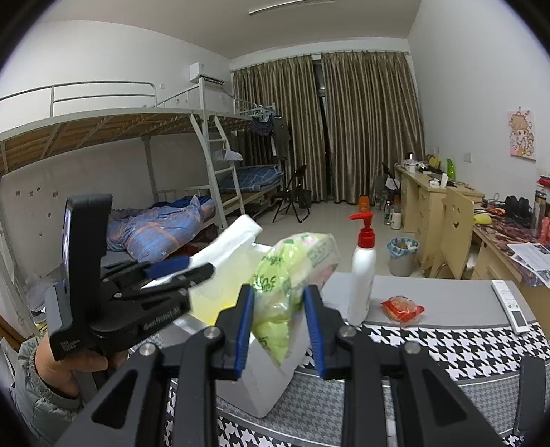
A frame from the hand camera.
- Would you say point (241, 101) sits under 200 centimetres away from the camera? (yes/no)
- no
- I need to know which is nearer the camera, point (239, 199) or point (112, 228).
- point (112, 228)
- depth of point (264, 105)
Write numbers in words.
- three hundred sixty-three centimetres
- I'd like the distance from the camera to point (306, 251). Write numbers in words.
- thirteen centimetres
- Compute the depth of point (419, 167) in camera coordinates. Write numbers in words.
- two hundred thirty centimetres
- Camera distance of point (196, 81)? Write numbers in words.
- two hundred seventy-eight centimetres
- What's the as-the-crow-flies distance from point (239, 199) to point (241, 101)? Write numbers in words.
- two hundred twenty-nine centimetres
